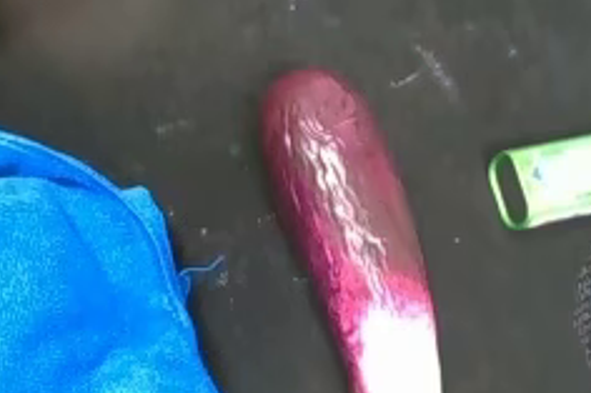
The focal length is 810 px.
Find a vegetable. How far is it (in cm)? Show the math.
Position in the image: (336, 183)
Edges: (329, 321), (426, 286)
Apparent span = sqrt((426 - 329)^2 + (321 - 286)^2) = 103 px
Actual span ≈ 3.5 cm
Depth = focal length * actual span / apparent span = 810 * 3.5 / 103 = 27.5 cm
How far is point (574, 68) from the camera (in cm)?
34.9
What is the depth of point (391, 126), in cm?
32.5
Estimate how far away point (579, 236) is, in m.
0.329
